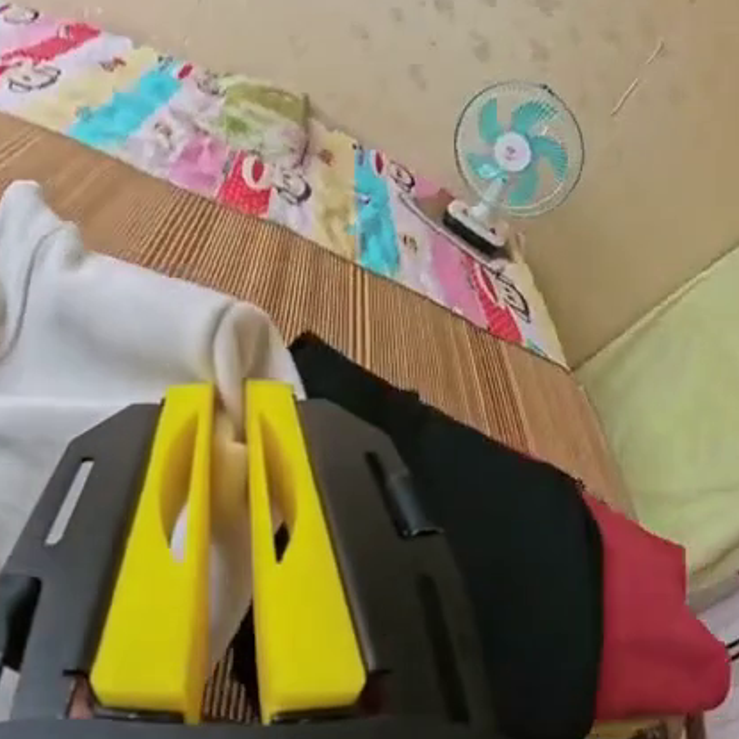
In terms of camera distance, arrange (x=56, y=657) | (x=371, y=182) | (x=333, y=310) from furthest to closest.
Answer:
(x=371, y=182) → (x=333, y=310) → (x=56, y=657)

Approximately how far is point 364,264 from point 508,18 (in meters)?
1.056

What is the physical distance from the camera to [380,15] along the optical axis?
1382 mm

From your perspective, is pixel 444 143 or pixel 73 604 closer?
pixel 73 604

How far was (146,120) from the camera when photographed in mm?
1035

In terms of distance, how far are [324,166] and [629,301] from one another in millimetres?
1403

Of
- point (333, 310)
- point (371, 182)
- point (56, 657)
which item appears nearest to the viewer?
point (56, 657)

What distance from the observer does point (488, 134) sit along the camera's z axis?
4.752 ft

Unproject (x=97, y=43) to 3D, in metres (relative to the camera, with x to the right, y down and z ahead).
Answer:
(-0.771, -1.041, 1.206)

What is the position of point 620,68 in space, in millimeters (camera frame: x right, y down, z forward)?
(910, -993, 1474)

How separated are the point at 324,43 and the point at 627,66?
1.024 metres

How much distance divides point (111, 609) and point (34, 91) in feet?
4.188

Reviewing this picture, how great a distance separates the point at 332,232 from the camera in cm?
111.0

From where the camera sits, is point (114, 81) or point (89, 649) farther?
point (114, 81)

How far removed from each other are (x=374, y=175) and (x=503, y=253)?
493 millimetres

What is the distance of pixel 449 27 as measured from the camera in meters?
1.415

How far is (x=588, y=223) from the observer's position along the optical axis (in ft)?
5.915

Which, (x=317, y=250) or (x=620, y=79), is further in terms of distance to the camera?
(x=620, y=79)

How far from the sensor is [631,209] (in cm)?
177.4

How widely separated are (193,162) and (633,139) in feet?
4.989

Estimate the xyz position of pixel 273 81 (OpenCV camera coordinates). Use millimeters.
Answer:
(-269, -959, 1494)

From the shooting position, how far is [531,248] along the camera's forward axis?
184.7 cm

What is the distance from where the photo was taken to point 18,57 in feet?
3.077
